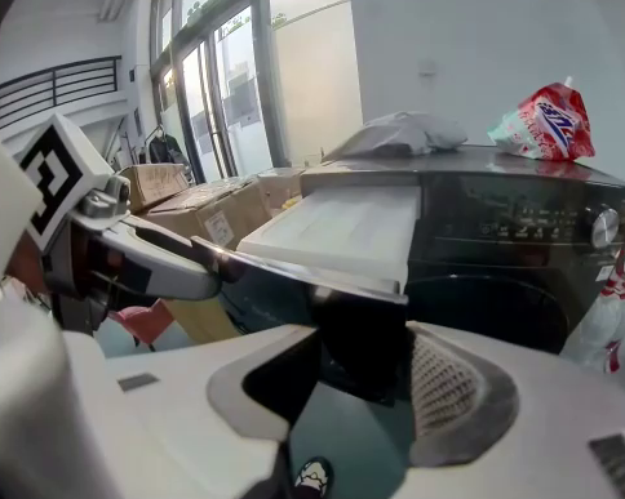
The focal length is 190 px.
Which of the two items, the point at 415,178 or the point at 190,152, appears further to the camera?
the point at 190,152

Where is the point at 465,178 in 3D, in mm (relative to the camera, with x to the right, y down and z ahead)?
(181, -84, 176)

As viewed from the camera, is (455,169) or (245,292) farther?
(455,169)

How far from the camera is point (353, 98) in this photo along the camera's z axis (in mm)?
1144

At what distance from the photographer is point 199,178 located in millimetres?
2553

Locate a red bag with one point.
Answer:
[557, 121]

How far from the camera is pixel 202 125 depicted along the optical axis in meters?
2.091

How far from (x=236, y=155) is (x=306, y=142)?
978 millimetres

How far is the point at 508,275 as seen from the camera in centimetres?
18.5

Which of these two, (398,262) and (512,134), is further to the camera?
(512,134)

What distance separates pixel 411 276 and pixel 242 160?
2298mm

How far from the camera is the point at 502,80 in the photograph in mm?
428

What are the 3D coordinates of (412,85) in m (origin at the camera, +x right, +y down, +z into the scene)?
(0.471, -0.846, 0.699)

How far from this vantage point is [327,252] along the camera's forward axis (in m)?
0.149

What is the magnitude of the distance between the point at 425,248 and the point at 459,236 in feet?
0.167

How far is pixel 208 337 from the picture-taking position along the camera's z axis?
0.846m

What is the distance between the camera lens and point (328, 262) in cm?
14.4

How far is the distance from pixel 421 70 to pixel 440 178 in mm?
991
